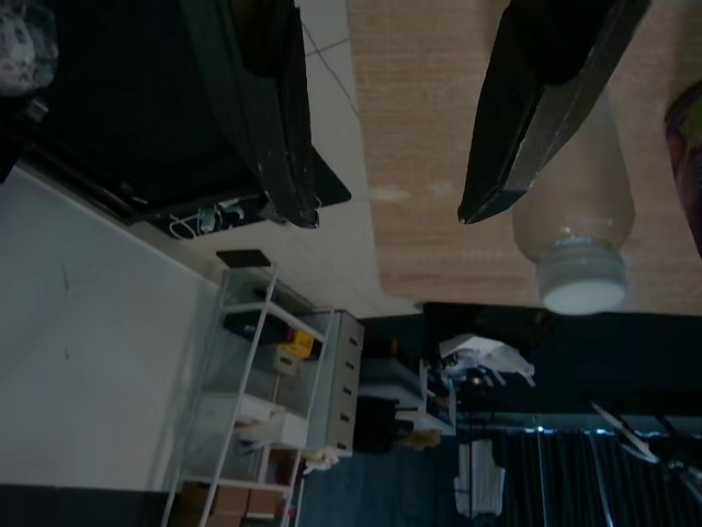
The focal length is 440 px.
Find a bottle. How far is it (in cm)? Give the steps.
Location: (574, 219)
Opposite edges: (513, 222), (631, 196)
Apparent span = sqrt((631 - 513)**2 + (222 - 196)**2) = 121 px
Physical span ~ 4.8 cm
Depth = focal length * physical span / apparent span = 440 * 4.8 / 121 = 17.5 cm
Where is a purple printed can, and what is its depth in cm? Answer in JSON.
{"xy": [683, 118], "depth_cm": 20.9}
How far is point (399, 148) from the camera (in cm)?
27.5
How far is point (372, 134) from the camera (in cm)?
26.7
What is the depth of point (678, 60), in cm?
20.3
